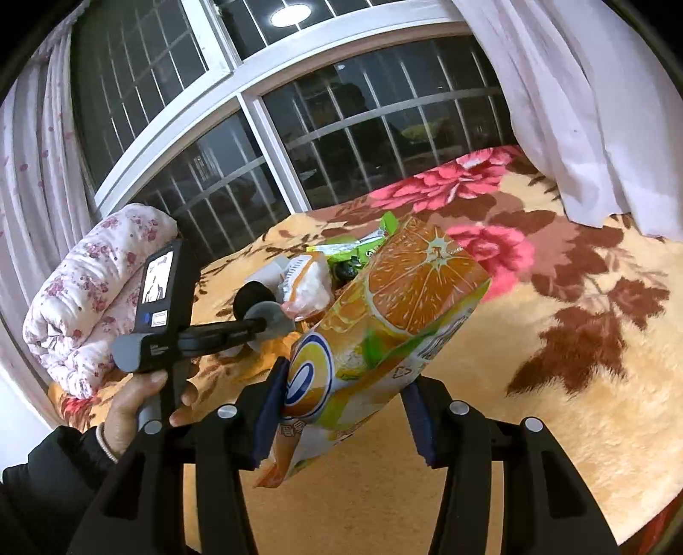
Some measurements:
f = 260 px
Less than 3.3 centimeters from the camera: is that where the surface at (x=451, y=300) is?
nope
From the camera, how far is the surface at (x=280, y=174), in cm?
60.5 centimeters, roughly.
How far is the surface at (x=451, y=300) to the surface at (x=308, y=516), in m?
Best guess: 0.148 meters.
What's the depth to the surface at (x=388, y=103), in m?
About 0.567 meters.
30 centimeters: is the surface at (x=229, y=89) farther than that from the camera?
yep
